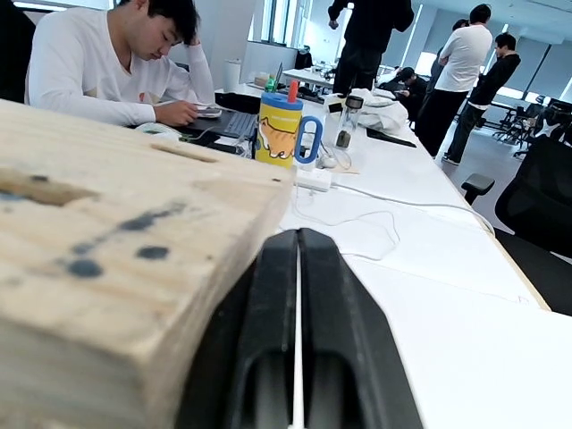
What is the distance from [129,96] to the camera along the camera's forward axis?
2.981 feet

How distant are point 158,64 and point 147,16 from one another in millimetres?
181

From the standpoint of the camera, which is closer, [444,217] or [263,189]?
[263,189]

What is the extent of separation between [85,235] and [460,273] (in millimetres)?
566

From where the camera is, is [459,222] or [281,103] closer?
[281,103]

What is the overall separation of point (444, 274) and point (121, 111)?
910 millimetres

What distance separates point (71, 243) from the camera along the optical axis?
6.4 centimetres

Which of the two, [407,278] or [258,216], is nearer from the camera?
[258,216]

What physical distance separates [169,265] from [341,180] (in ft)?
2.437

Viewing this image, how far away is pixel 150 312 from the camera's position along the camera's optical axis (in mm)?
53

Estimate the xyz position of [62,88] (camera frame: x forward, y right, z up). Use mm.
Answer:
(702, -595, 362)

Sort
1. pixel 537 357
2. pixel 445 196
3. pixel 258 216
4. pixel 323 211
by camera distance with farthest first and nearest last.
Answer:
1. pixel 445 196
2. pixel 323 211
3. pixel 537 357
4. pixel 258 216

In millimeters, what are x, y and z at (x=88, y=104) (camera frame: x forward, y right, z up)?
(722, -537, 327)

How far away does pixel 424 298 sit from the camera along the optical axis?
0.423 metres

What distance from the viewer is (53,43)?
27.75 inches

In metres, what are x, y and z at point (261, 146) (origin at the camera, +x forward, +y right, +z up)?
(0.547, -0.058, 0.163)

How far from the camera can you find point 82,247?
63 mm

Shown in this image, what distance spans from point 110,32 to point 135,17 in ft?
0.293

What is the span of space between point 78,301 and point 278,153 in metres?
0.516

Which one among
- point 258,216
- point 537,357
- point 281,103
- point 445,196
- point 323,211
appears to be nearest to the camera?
point 258,216

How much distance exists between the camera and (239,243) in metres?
0.073

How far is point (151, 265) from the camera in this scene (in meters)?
0.063

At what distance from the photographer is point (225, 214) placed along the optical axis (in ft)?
0.264
